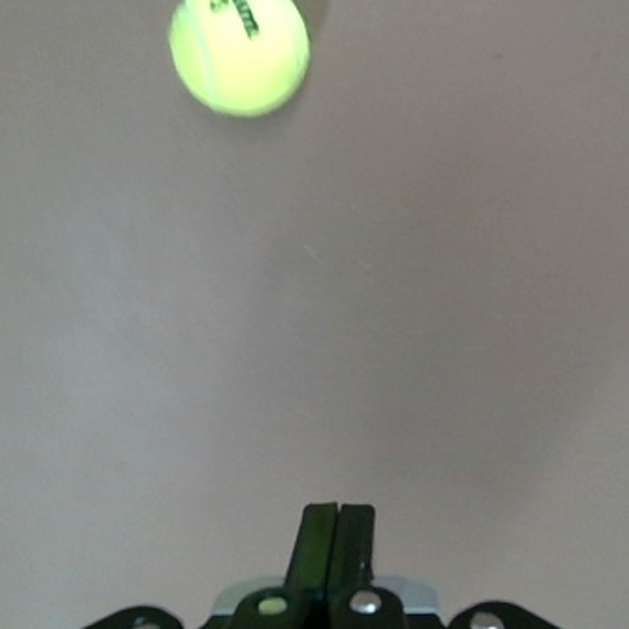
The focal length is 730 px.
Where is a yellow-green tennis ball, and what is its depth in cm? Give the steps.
Position in the image: (238, 36)
Endpoints: (170, 44), (308, 44)
Apparent size = 308 - 170 = 138 px
Real size: about 6.7 cm
Depth = focal length * real size / apparent size = 730 * 6.7 / 138 = 35.4 cm
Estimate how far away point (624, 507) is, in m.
0.598
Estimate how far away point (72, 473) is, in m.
0.529
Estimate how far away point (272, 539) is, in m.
0.578
